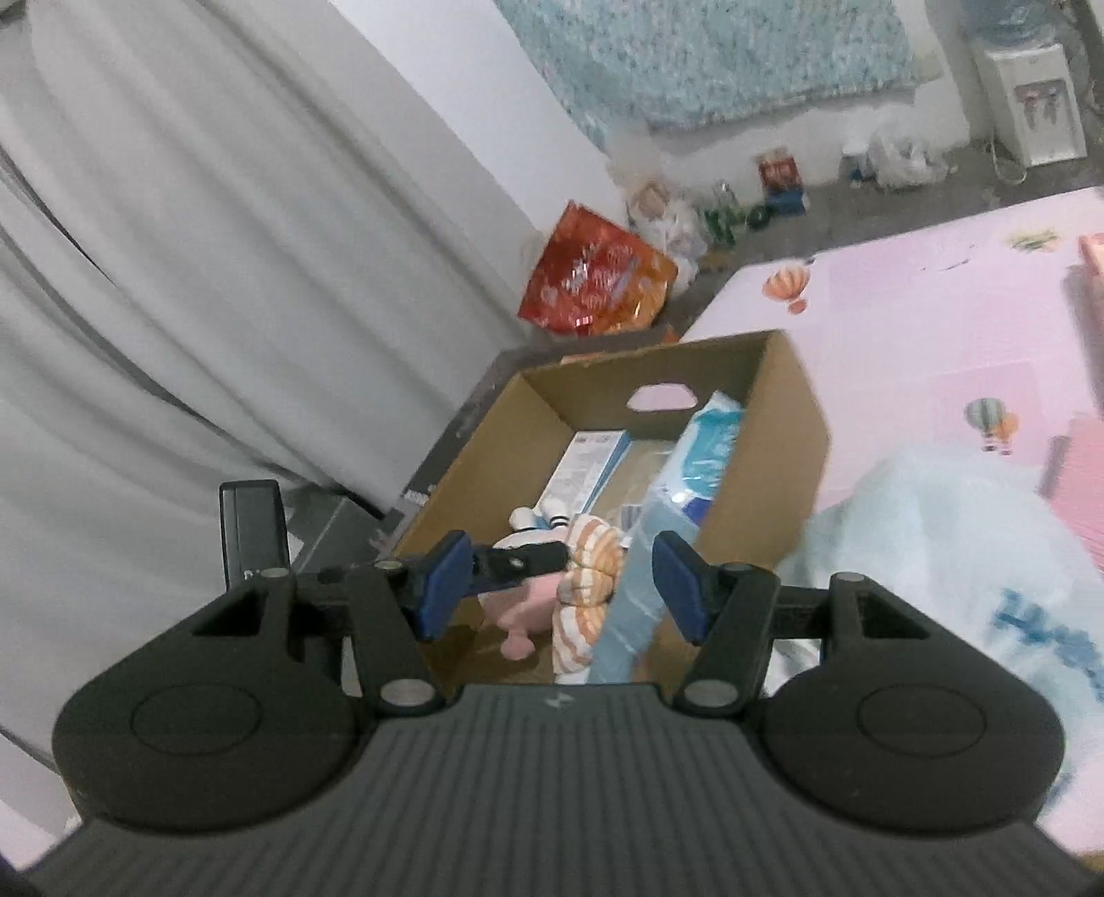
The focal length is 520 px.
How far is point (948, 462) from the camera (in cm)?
22.0
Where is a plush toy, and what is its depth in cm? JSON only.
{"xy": [532, 601], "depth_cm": 38.0}
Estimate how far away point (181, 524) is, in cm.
116.2
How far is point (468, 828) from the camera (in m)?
0.04
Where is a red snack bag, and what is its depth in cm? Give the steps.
Pixel: (594, 283)
Edge pixels: (540, 256), (657, 314)
Size in pixels = √((657 − 540)² + (314 − 256)²) = 131 px
Actual size ≈ 41.6 cm
Distance = focal length × actual size / size in pixels = 520 × 41.6 / 131 = 165.1 cm
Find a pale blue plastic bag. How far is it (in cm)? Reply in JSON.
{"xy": [967, 573], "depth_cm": 17.0}
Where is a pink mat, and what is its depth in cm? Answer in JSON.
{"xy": [932, 332], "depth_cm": 38.4}
